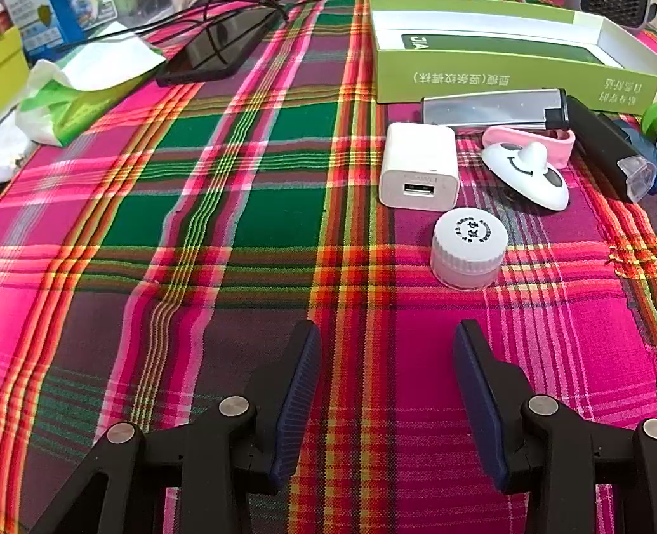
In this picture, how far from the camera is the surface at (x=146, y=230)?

Looks like 0.175 meters.

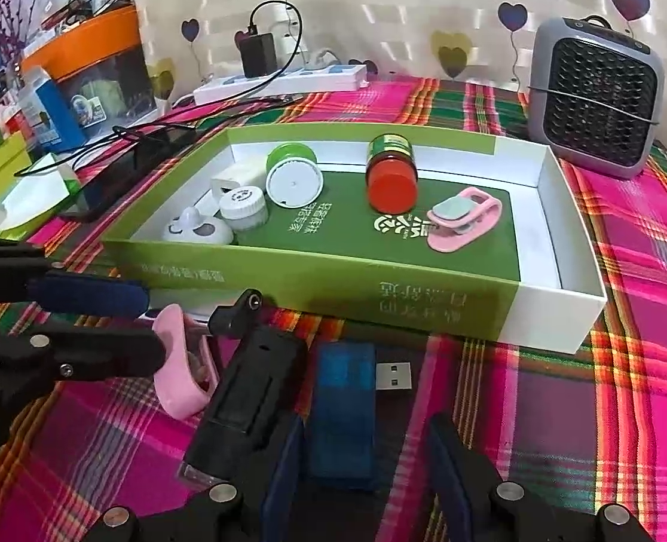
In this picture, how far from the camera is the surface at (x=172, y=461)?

Looks like 0.116 meters.

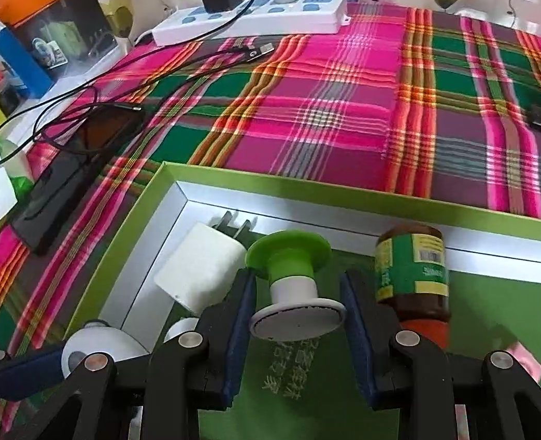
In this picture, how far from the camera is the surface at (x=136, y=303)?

Looks like 0.162 meters.

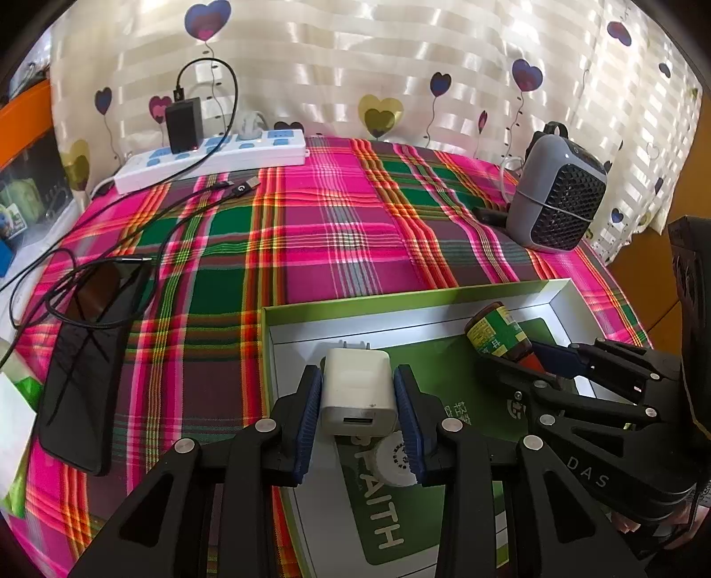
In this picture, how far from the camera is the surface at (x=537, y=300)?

Looks like 0.192 meters.

